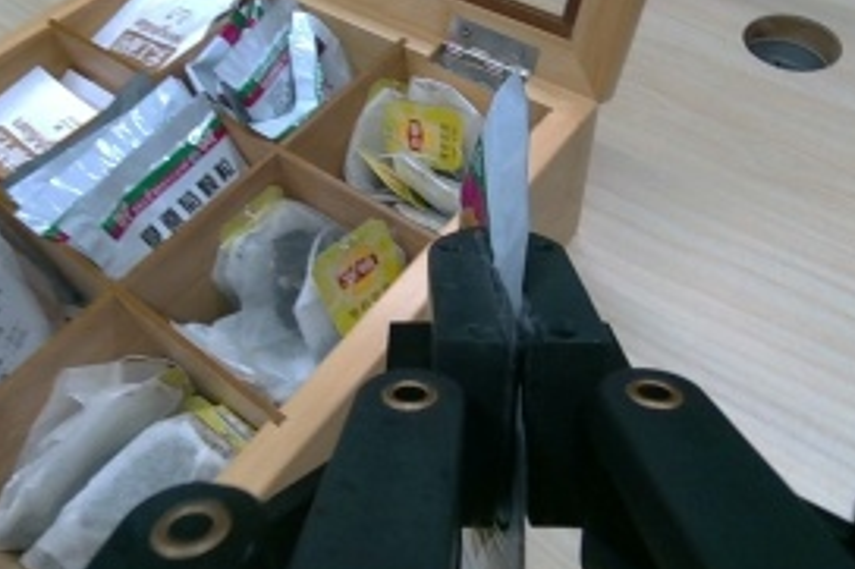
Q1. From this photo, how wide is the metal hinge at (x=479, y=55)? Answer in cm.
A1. approximately 2.0 centimetres

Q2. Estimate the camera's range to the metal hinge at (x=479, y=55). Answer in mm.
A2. approximately 259 millimetres

